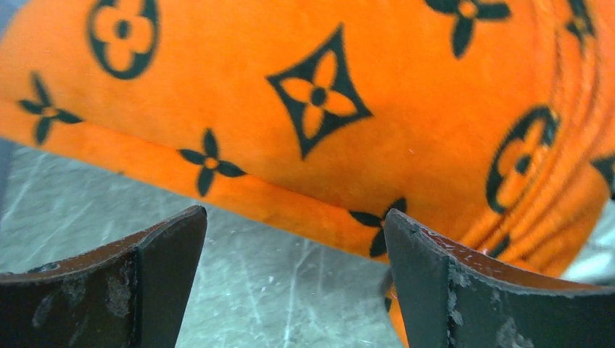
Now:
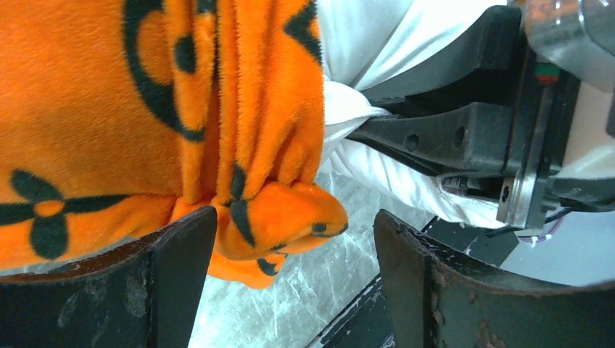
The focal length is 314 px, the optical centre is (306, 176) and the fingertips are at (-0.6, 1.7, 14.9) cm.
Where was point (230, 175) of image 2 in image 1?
[498, 241]
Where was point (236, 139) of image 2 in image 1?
[519, 220]
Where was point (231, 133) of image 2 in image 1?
[518, 215]
